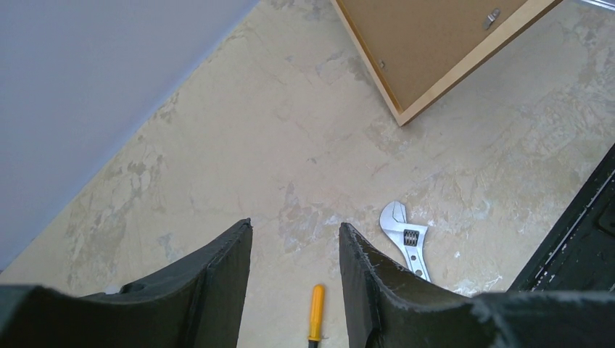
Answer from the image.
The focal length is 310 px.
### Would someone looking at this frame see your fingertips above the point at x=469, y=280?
yes

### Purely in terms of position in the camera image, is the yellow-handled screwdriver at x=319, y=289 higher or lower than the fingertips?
lower

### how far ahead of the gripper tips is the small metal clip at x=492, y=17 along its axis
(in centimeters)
23.6

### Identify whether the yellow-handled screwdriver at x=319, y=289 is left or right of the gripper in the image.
right

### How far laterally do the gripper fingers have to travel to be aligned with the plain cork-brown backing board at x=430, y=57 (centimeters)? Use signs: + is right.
+15.8

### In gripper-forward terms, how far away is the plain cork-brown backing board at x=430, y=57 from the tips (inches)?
11.5

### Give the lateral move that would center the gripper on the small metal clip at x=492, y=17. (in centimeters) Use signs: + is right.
+18.5

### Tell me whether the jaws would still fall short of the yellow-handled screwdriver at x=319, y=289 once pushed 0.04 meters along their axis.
yes

